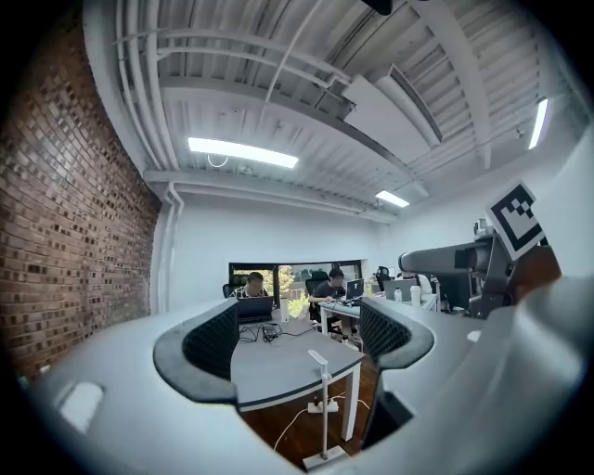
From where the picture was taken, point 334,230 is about three hundred thirty-two centimetres away.
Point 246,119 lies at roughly one hundred thirty-one centimetres from the camera.
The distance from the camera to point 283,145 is one hundred seventy-eight centimetres.
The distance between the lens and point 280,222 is two hundred seventy-seven centimetres.
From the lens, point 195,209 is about two hundred nine centimetres away.
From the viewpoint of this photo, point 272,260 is two hundred fifty-three centimetres away.
